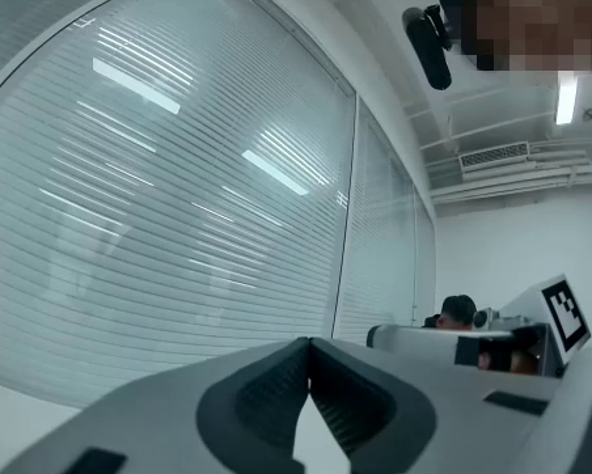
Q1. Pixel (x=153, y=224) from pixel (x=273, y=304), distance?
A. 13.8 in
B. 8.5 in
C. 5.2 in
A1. A

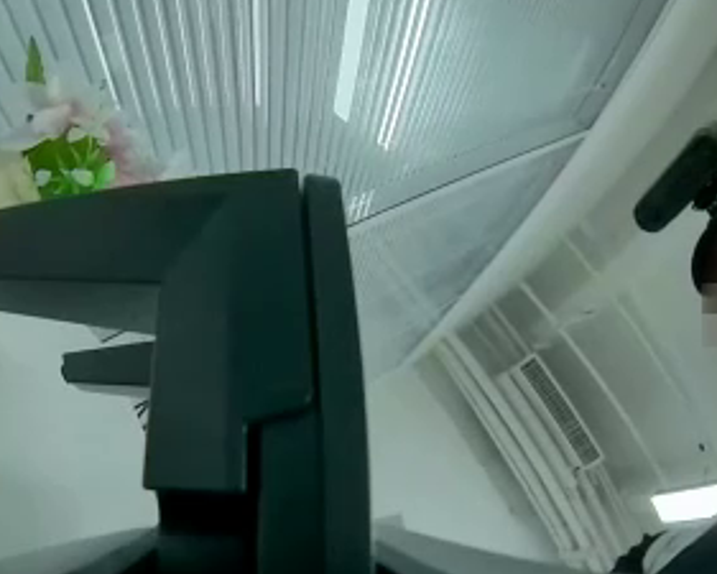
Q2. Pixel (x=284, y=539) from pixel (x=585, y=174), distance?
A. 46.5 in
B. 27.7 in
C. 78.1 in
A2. C

